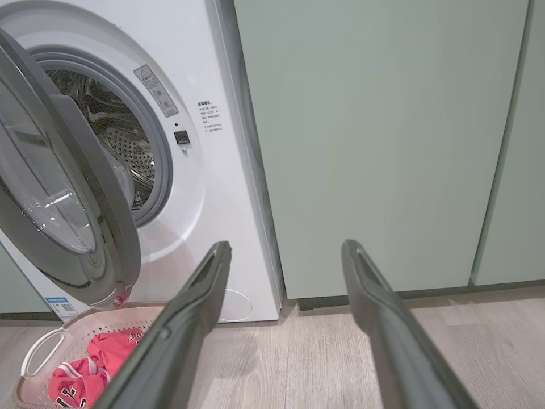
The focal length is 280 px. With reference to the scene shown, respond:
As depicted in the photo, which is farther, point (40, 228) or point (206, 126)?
point (40, 228)

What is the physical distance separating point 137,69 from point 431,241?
62.8 centimetres

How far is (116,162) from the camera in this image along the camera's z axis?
559 mm

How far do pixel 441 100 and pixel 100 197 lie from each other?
0.51 m

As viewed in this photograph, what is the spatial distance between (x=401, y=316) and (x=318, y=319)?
2.260ft

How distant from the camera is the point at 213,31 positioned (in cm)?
42.5

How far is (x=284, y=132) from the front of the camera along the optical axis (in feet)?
1.60

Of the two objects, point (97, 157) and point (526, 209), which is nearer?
point (97, 157)

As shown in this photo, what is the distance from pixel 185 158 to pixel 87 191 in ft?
0.74

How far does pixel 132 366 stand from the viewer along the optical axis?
0.06 meters

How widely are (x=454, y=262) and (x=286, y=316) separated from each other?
0.43 m

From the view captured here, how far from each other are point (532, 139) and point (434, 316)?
434 millimetres

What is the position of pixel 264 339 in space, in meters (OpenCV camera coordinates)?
(-0.019, 0.338, 0.670)

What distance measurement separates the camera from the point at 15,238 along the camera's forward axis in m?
0.58

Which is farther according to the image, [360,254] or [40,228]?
[40,228]

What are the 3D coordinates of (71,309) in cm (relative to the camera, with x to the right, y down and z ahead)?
(-54.0, 28.3, 73.6)

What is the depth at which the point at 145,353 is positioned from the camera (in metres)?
0.06

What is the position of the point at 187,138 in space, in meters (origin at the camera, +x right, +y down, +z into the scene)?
(-0.150, -0.116, 0.511)

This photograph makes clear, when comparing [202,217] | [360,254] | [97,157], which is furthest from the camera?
[202,217]

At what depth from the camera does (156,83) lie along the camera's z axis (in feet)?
1.56

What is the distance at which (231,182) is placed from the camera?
20.47 inches

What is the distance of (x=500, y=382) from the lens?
47.2 cm

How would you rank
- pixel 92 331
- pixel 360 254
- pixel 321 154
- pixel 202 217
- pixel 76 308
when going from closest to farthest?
pixel 360 254 → pixel 321 154 → pixel 202 217 → pixel 92 331 → pixel 76 308
